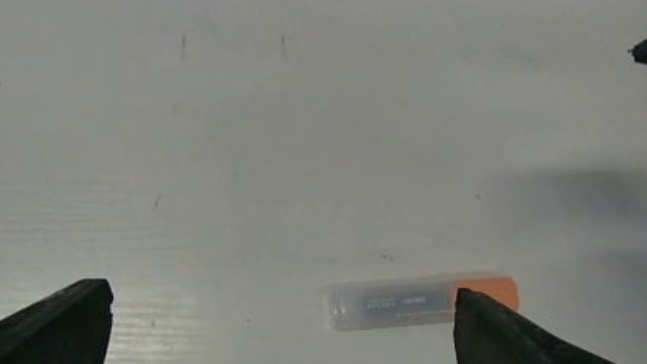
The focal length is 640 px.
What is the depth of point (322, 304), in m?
0.38
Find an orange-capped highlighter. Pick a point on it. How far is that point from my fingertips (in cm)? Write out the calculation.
Where the fingertips would meet: at (278, 300), depth: about 14.9 cm
Orange-capped highlighter: at (392, 303), depth: about 37.4 cm
Forward = object depth - fingertip depth = 37.4 - 14.9 = 22.5 cm
Right of the fingertips: about 5.8 cm
Down from the fingertips: about 2.7 cm
Total distance = sqrt(forward^2 + right^2 + down^2) = sqrt(22.5^2 + 5.8^2 + 2.7^2) = 23.4 cm
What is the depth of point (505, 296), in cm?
38.8
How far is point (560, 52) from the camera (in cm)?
46.1
